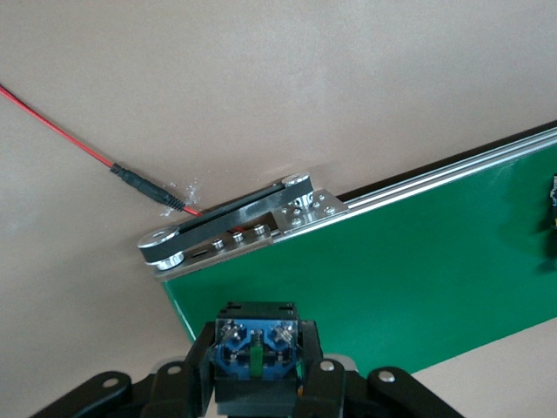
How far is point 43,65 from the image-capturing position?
22.8 centimetres

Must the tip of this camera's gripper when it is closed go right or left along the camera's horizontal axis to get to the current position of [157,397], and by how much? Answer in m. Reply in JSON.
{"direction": "left", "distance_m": 0.026}

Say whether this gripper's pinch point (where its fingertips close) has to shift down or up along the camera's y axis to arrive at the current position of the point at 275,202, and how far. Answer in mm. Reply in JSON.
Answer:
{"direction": "up", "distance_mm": 69}

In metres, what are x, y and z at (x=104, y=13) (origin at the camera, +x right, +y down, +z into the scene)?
(-0.120, -0.134, 0.225)

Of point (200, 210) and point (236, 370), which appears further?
point (200, 210)

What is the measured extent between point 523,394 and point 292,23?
485 mm

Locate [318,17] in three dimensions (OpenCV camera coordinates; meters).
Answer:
(0.028, -0.144, 0.248)

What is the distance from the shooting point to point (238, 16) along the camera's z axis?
0.239 metres

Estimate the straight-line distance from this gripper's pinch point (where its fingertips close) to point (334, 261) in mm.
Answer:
86

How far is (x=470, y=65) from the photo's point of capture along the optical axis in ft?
0.911

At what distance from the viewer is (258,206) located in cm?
23.2

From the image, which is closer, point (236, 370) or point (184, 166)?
point (236, 370)

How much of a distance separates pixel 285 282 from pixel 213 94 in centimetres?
14.7

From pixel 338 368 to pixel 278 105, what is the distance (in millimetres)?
201

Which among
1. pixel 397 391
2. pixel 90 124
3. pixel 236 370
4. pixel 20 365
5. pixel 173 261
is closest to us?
pixel 397 391

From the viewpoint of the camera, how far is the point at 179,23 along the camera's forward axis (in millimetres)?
234

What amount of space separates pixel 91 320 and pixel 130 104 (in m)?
0.184

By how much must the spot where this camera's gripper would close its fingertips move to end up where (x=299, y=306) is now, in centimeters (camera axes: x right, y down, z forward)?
(2.3, 0.4, 7.3)

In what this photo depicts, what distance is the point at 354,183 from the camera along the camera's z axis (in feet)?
0.951

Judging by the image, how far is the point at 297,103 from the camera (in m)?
0.263

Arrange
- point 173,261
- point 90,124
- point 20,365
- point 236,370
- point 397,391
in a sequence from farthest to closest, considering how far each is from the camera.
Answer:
point 20,365 > point 90,124 > point 173,261 > point 236,370 > point 397,391

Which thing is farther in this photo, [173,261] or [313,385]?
[173,261]

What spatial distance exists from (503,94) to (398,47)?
10.8cm

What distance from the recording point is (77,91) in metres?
0.236

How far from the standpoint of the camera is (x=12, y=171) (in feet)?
0.798

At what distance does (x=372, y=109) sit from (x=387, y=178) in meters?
0.061

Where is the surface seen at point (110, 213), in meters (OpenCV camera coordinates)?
(-0.134, 0.001, 0.263)
